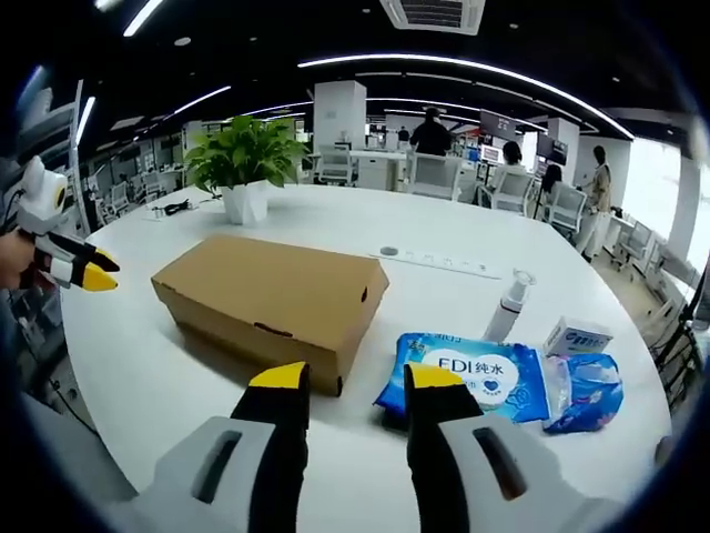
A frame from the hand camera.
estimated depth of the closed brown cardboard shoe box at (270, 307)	21 centimeters.
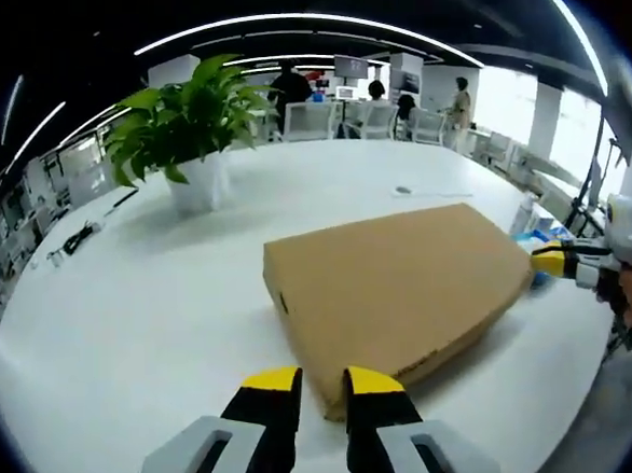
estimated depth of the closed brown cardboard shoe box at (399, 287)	17 centimeters.
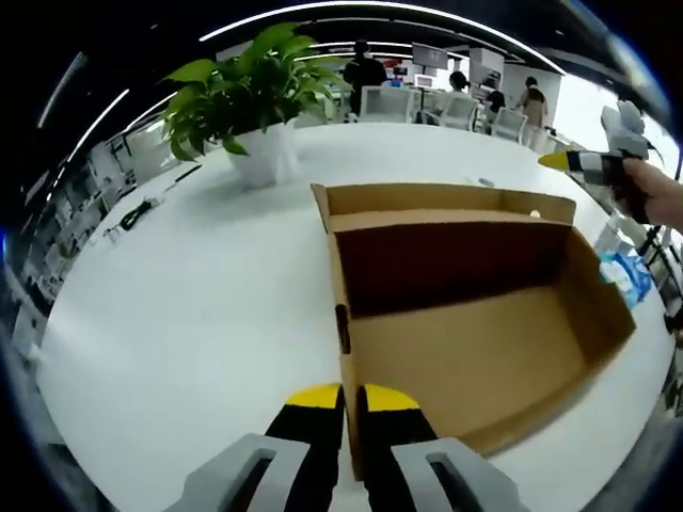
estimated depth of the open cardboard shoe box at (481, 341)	18 centimeters.
